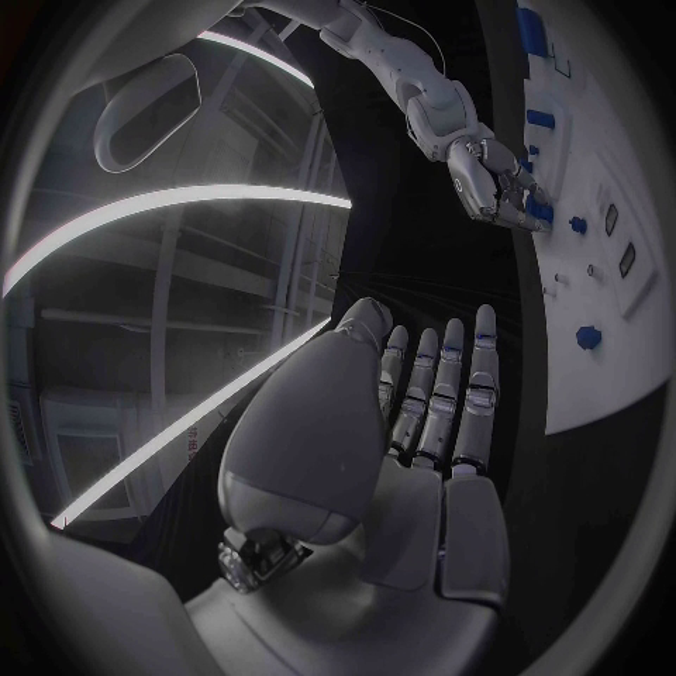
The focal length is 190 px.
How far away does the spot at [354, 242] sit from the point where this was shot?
It's 146.0cm away.
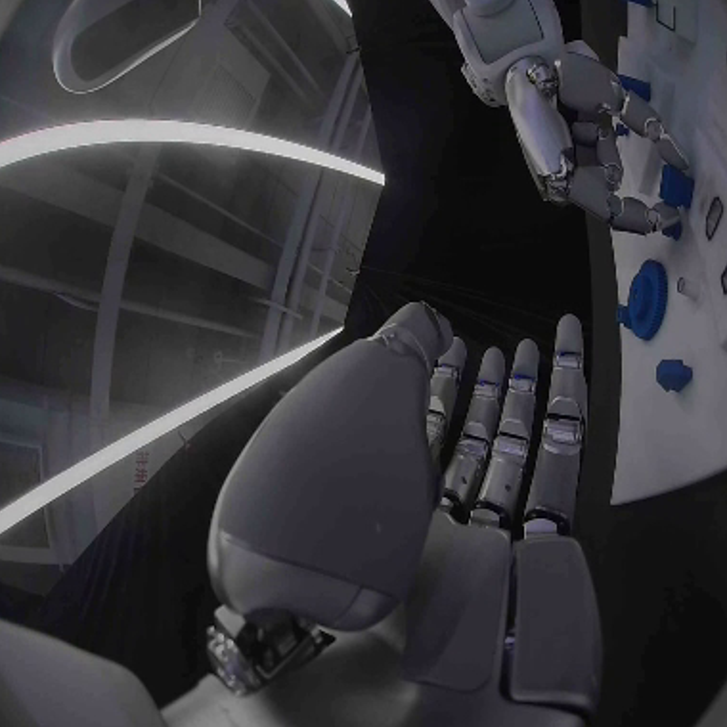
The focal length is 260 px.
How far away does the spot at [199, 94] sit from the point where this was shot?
It's 132.8cm away.
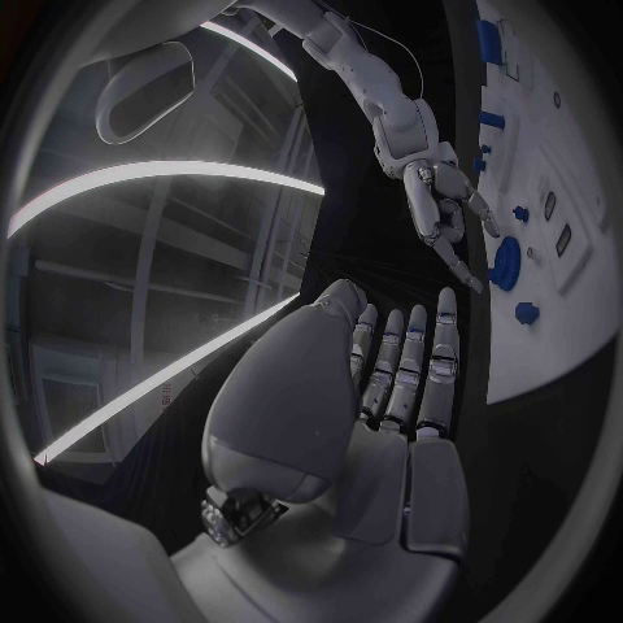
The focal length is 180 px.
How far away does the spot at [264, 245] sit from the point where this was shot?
It's 238.6cm away.
